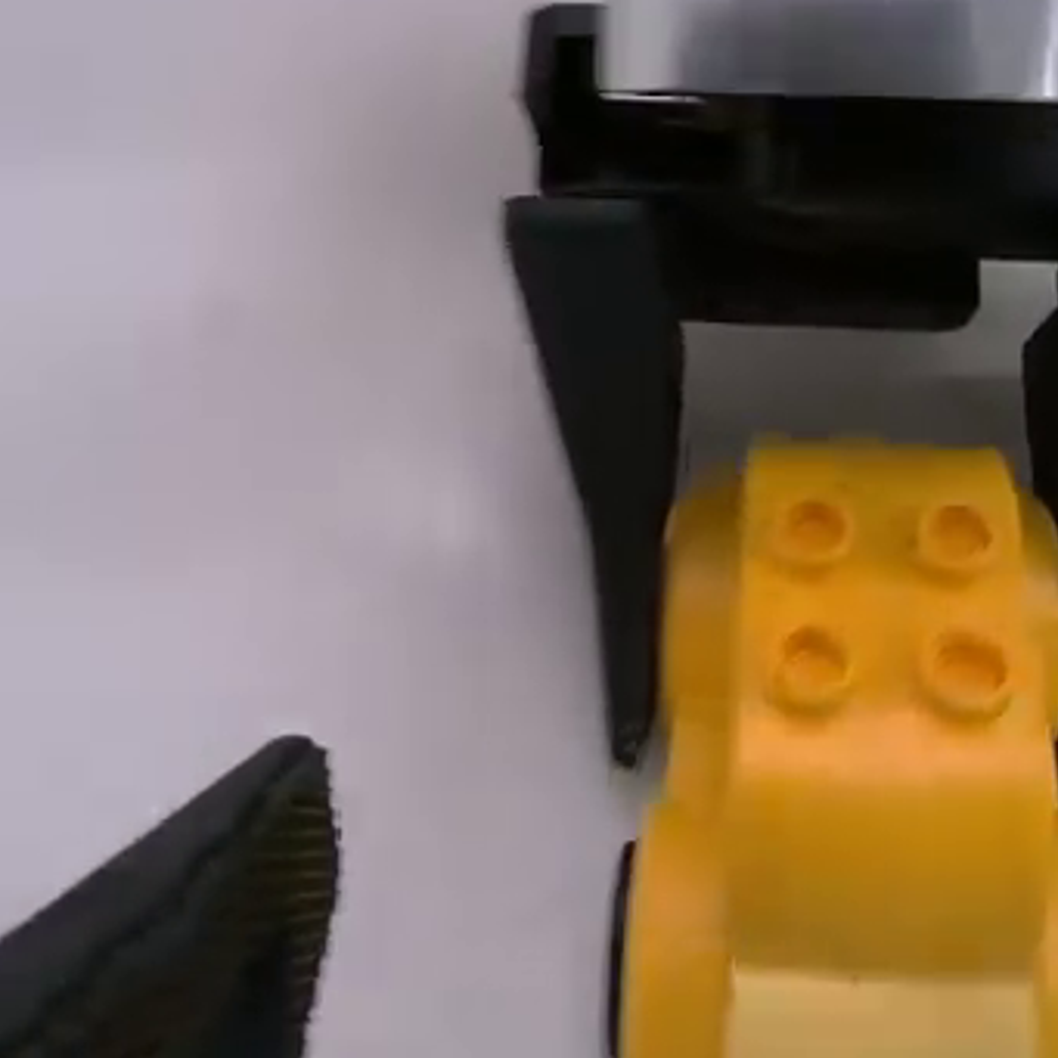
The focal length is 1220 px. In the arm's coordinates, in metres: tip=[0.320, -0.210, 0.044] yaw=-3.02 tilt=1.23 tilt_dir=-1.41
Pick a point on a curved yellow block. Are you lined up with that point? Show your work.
Curved yellow block: at (860, 901)
Where the gripper would land if lowered straight down: (752, 945)
Offset right in the picture ≈ 0.011 m
Offset up in the picture ≈ 0.003 m
Picture right, in the arm's axes = (cos(yaw), sin(yaw)) = (cos(-3.02), sin(-3.02)) = (-0.993, -0.121)
Picture up, in the arm's axes = (-sin(yaw), cos(yaw)) = (0.121, -0.993)
Move = offset right × picture right + offset up × picture up = 0.011 × (-0.993, -0.121) + 0.003 × (0.121, -0.993) = (-0.011, -0.004) m
New position = tip + move = (0.320, -0.210) + (-0.011, -0.004) = (0.309, -0.214) m
Length of the move = √((-0.011)² + (-0.004)²) = 0.012 m
Lined up (within 0.02 m)? 0.012 < 0.02, so yes
